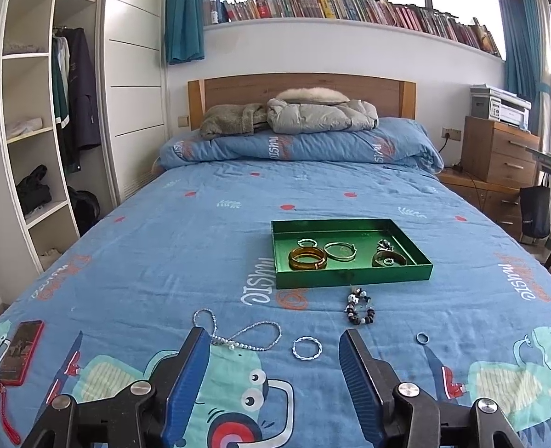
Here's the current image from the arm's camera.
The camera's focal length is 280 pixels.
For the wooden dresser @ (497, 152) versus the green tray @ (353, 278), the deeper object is the wooden dresser.
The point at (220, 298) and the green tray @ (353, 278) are 0.8 ft apart.
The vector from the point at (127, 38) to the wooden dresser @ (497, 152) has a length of 8.0 ft.
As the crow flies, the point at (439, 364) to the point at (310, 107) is 4.6 ft.
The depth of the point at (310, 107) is 4.7 ft.
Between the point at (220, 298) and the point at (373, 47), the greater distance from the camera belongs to the point at (373, 47).
